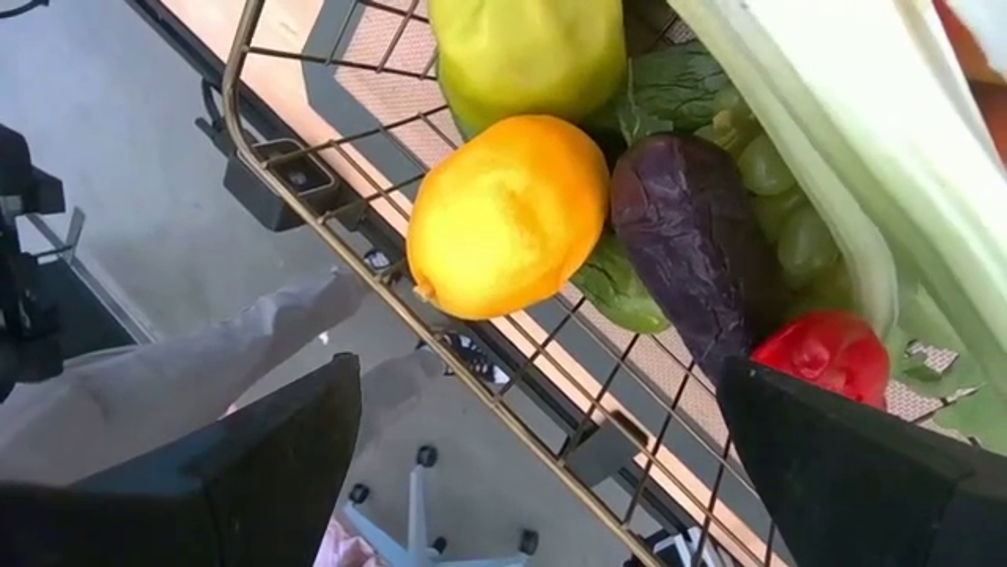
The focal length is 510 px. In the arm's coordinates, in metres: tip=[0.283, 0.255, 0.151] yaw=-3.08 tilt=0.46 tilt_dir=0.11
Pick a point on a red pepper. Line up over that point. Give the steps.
Red pepper: at (826, 348)
Going straight down, the gripper lands at: (637, 262)
Gap right in the picture ≈ 0.056 m
Gap up in the picture ≈ -0.003 m
Picture right, in the arm's axes = (cos(yaw), sin(yaw)) = (cos(-3.08), sin(-3.08)) = (-0.998, -0.062)
Picture up, in the arm's axes = (-sin(yaw), cos(yaw)) = (0.062, -0.998)
Move = gap right · picture right + gap up · picture up = 0.056 · (-0.998, -0.062) + (-0.003) · (0.062, -0.998) = (-0.056, 0.000) m
New position = tip + move = (0.283, 0.255) + (-0.056, 0.000) = (0.227, 0.255) m
Distance to move = √((-0.056)² + 0.000²) = 0.056 m
Lined up before the move (within 0.02 m)? 0.056 ≥ 0.02, so no
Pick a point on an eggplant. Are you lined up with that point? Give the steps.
Eggplant: at (700, 254)
Going straight down, the gripper lands at: (637, 262)
Gap right in the picture ≈ 0.023 m
Gap up in the picture ≈ 0.014 m
Picture right, in the arm's axes = (cos(yaw), sin(yaw)) = (cos(-3.08), sin(-3.08)) = (-0.998, -0.062)
Picture up, in the arm's axes = (-sin(yaw), cos(yaw)) = (0.062, -0.998)
Move = gap right · picture right + gap up · picture up = 0.023 · (-0.998, -0.062) + 0.014 · (0.062, -0.998) = (-0.022, -0.015) m
New position = tip + move = (0.283, 0.255) + (-0.022, -0.015) = (0.261, 0.240) m
Distance to move = √((-0.022)² + (-0.015)²) = 0.027 m
Lined up (within 0.02 m)? 0.027 ≥ 0.02, so no
